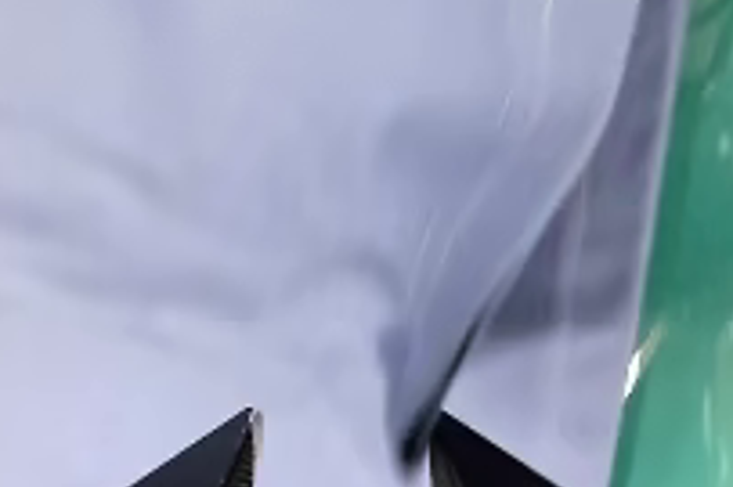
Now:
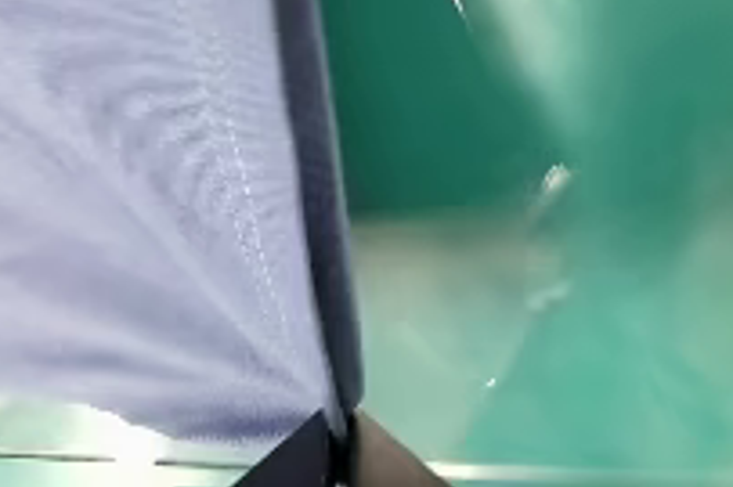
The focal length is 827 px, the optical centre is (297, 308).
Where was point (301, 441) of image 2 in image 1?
on the gripper
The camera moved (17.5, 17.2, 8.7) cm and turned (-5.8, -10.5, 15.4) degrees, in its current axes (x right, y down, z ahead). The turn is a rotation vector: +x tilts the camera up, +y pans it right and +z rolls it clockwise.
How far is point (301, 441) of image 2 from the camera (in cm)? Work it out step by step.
Same point in image 1: it moves with the camera, so can't triangulate
Estimated depth ≈ 14.7 cm
